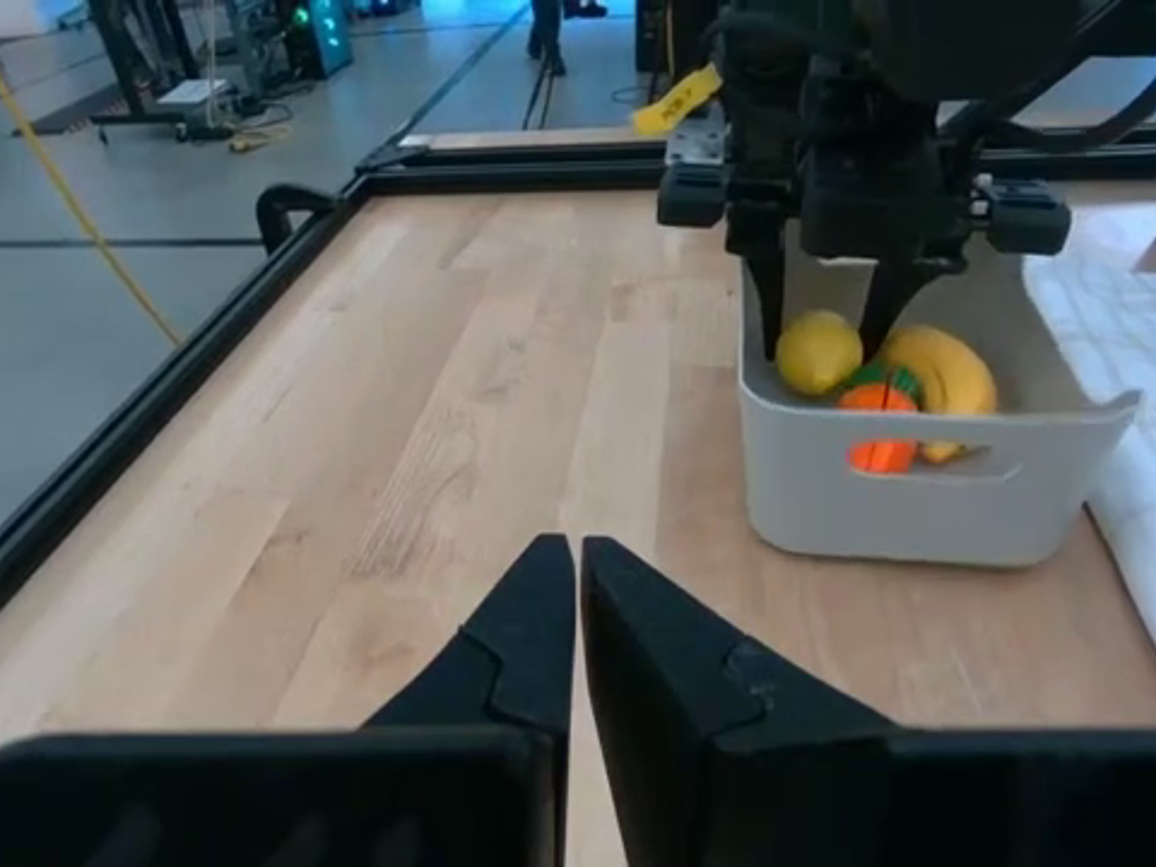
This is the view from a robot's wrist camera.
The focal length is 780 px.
width of the yellow fruit seen at x=817, y=345 in scene	4 centimetres
